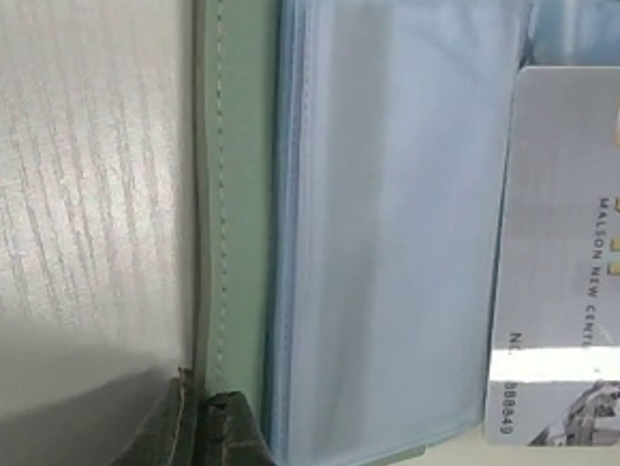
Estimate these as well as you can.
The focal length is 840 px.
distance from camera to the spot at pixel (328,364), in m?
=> 0.160
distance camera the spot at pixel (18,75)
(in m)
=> 0.120
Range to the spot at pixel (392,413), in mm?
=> 175
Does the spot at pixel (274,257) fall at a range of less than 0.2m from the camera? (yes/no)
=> yes
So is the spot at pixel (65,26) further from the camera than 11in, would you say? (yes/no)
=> no
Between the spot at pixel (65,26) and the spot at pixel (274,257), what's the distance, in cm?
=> 5.2
